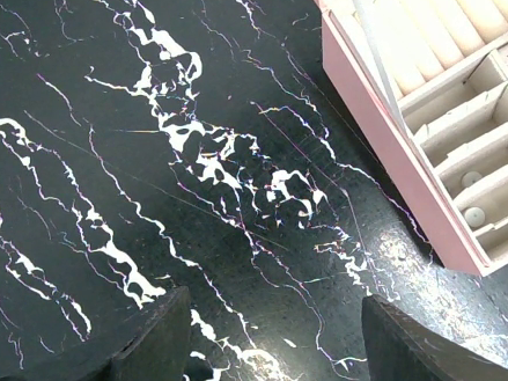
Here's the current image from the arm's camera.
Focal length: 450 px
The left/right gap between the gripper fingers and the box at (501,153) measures 13.3 centimeters to the right.
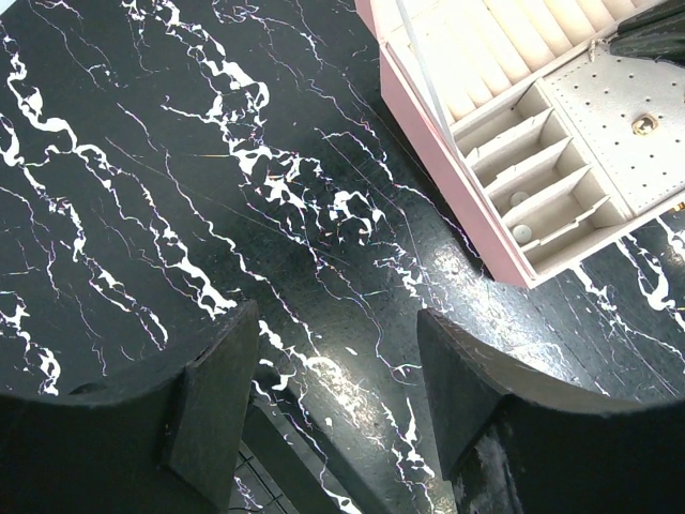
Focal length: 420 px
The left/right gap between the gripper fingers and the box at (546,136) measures 12.7 centimeters to the right.
